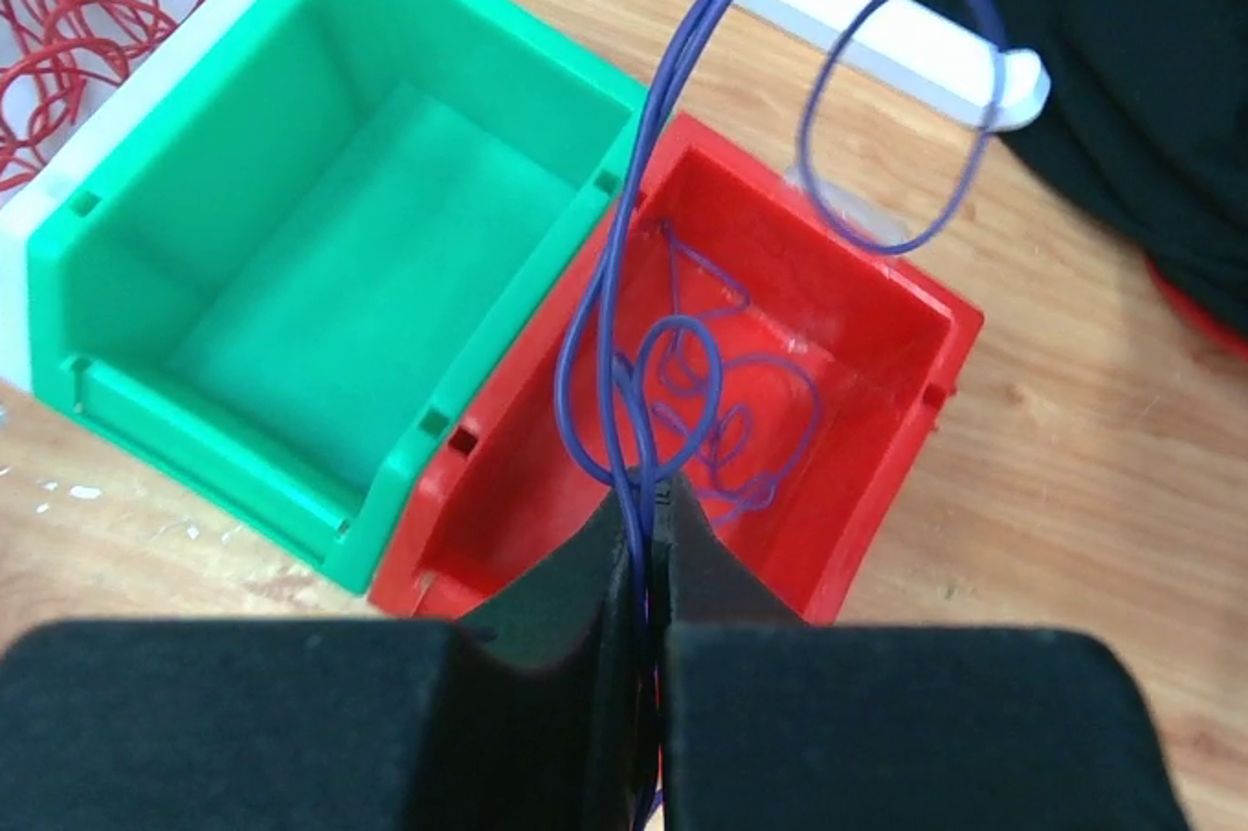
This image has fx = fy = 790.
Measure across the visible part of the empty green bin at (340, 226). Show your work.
Physical size ≈ 12.2 cm
Opposite edges: (138, 112), (509, 346)
Size in the image = √((509 − 138)² + (346 − 112)²) = 439 px
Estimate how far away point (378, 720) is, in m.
0.031
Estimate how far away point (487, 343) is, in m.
0.223
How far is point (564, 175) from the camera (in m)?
0.311
